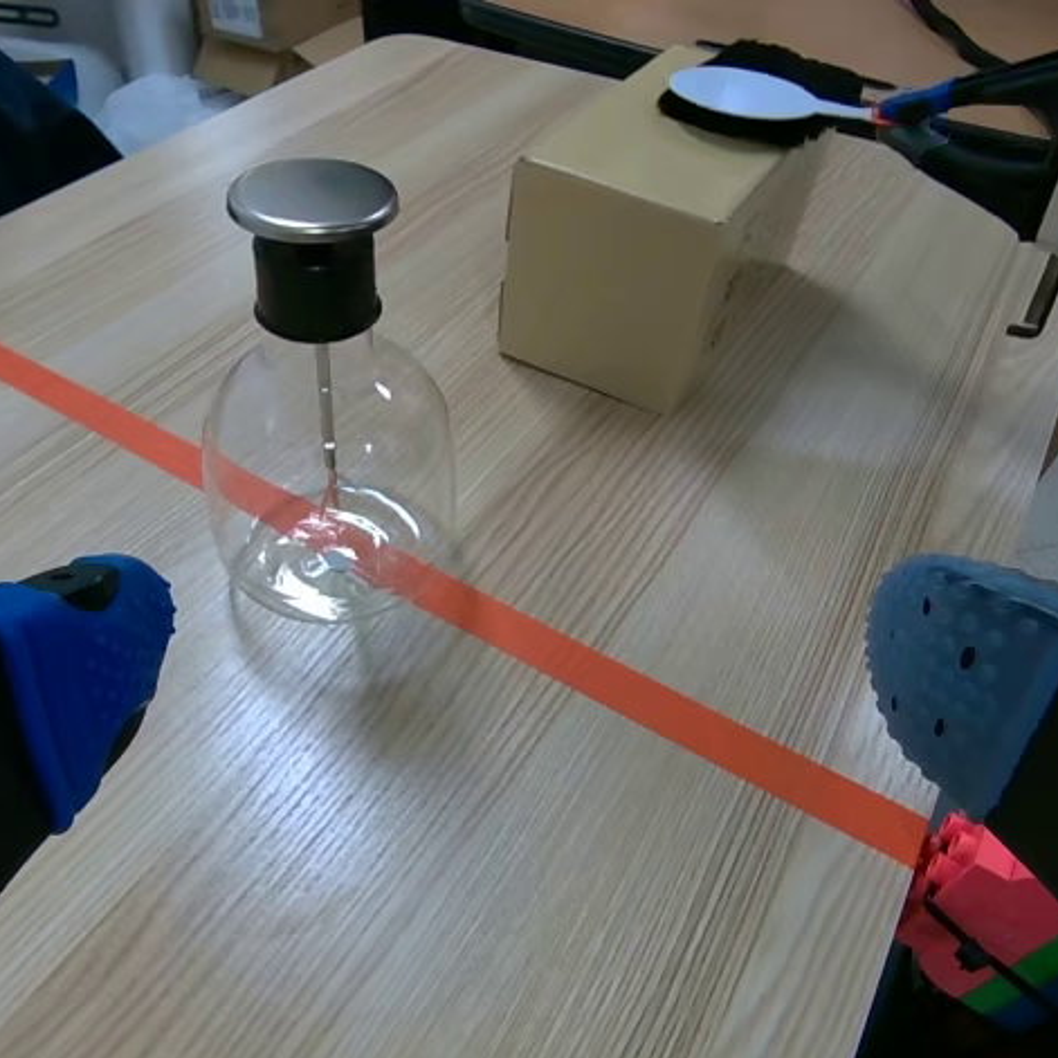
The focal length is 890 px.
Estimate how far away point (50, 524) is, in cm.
37.5
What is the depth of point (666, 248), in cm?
37.3
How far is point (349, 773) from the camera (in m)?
0.302
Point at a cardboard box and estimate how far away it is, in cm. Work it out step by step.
Location: (648, 219)
Endpoints: (540, 365), (705, 133)
Span in pixels = √((705 − 540)² + (365 − 133)²) = 285 px
Actual span ≈ 12.8 cm
Distance from the camera = focal length × actual span ÷ span in pixels = 890 × 12.8 ÷ 285 = 40.0 cm
